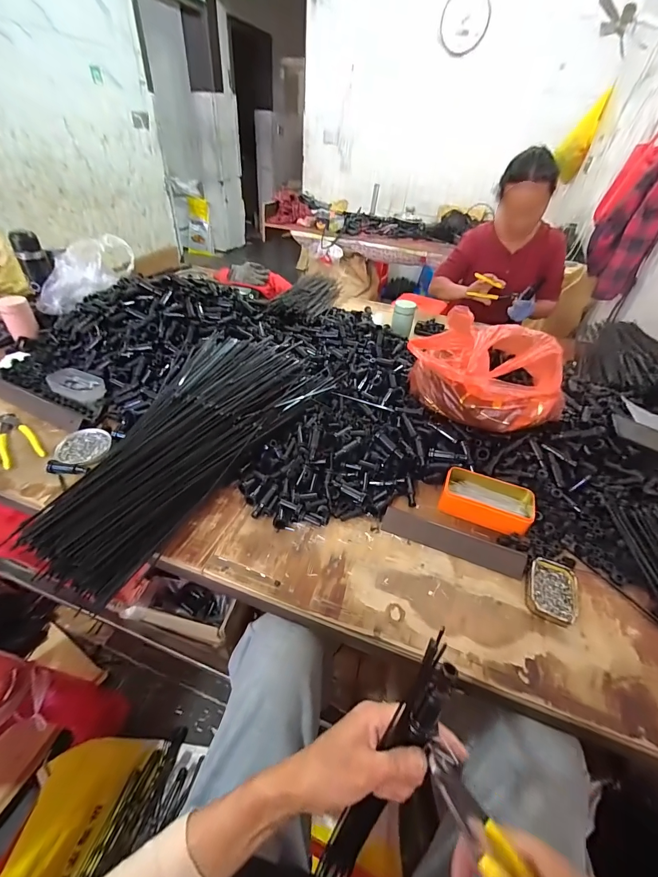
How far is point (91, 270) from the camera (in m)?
0.912
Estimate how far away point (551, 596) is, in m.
0.502
